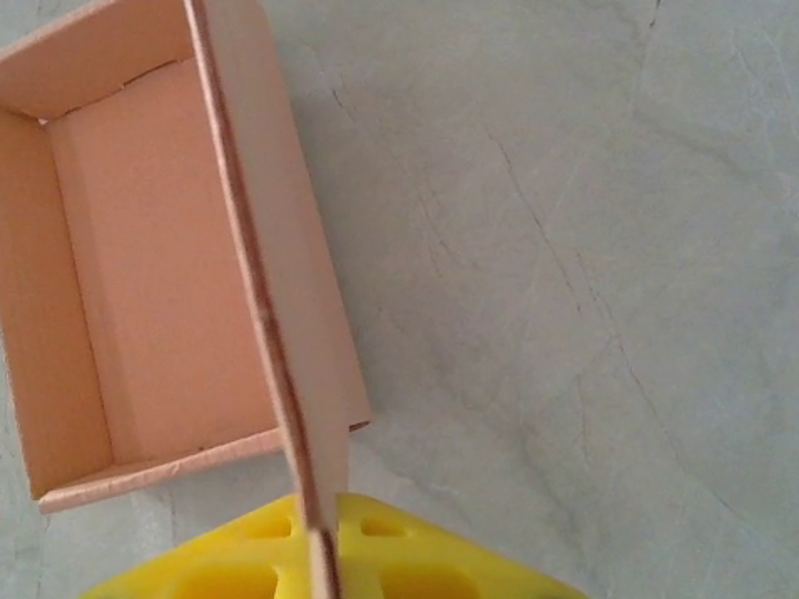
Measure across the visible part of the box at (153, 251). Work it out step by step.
True span: about 15.0 cm
Edges: (95, 2), (203, 465)
Apparent span = sqrt((203 - 95)^2 + (465 - 2)^2) = 475 px
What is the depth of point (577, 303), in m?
0.21
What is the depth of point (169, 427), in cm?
23.3
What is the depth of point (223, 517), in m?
0.23
